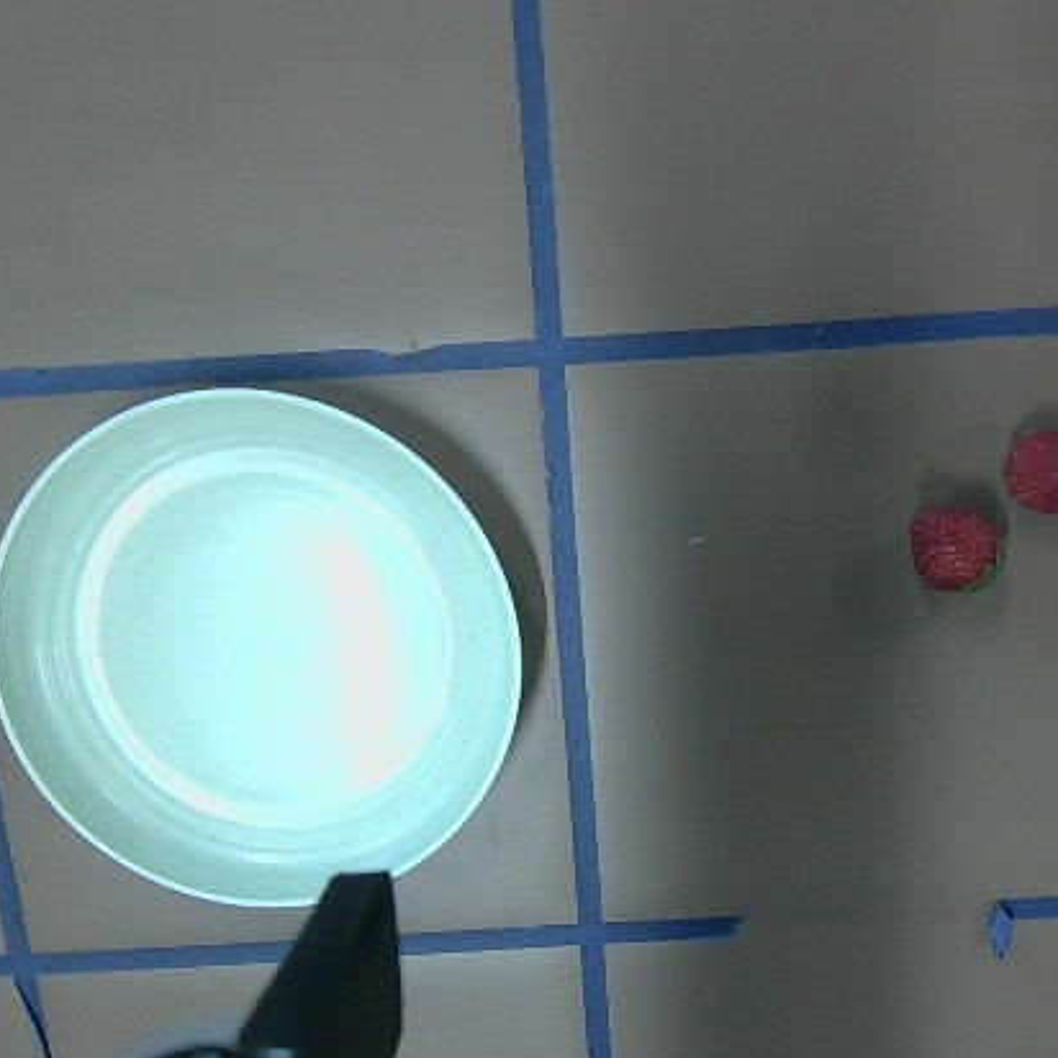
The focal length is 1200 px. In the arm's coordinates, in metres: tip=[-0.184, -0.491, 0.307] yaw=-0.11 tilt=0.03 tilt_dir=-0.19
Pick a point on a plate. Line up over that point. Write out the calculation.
Plate: at (255, 648)
Going straight down, the gripper lands at: (694, 544)
Offset right in the image: about -0.171 m
Offset up in the image: about -0.038 m
Image right, in the arm's axes = (cos(yaw), sin(yaw)) = (cos(-0.11), sin(-0.11)) = (0.994, -0.110)
Image up, in the arm's axes = (-sin(yaw), cos(yaw)) = (0.110, 0.994)
Move = offset right * image right + offset up * image up = -0.171 * (0.994, -0.110) + (-0.038) * (0.110, 0.994) = (-0.174, -0.019) m
Target = tip + move = (-0.184, -0.491) + (-0.174, -0.019) = (-0.358, -0.510) m
Distance to move = sqrt((-0.174)^2 + (-0.019)^2) = 0.175 m
Lined up before moving (within 0.02 m)? 0.175 >= 0.02, so no
